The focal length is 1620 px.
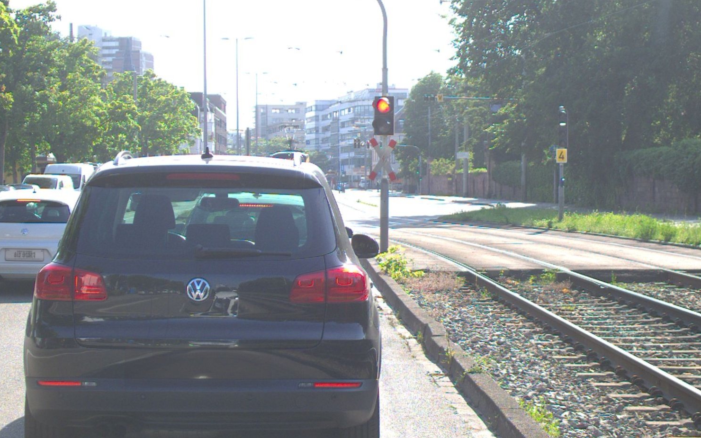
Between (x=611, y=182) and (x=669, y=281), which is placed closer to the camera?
(x=669, y=281)

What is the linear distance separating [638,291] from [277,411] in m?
16.2

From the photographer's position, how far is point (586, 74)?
231 feet

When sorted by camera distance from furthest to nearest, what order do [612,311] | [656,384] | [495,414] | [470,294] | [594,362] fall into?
[470,294]
[612,311]
[594,362]
[656,384]
[495,414]

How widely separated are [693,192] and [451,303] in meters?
41.3

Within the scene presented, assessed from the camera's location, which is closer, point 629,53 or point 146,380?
point 146,380

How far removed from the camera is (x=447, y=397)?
12.0 m

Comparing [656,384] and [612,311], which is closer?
[656,384]

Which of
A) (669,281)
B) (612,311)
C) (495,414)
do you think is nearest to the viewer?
(495,414)

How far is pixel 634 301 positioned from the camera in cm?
2043

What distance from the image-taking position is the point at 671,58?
67.8 meters

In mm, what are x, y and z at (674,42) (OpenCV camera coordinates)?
(13890, -7522, 69718)

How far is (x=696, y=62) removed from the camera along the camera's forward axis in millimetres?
67569

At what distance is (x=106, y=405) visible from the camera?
301 inches

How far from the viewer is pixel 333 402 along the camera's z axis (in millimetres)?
7702

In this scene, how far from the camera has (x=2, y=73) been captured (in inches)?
2498

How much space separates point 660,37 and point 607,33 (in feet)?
7.50

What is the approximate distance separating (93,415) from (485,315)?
11.5 meters

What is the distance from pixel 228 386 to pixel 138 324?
1.68 ft

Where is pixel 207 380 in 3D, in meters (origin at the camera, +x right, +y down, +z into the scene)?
(-0.67, 0.75, 7.59)

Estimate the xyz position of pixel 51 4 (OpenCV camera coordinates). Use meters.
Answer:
(-13.52, -9.65, 73.15)

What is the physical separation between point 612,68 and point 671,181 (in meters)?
7.56

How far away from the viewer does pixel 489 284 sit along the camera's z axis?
24.6 m
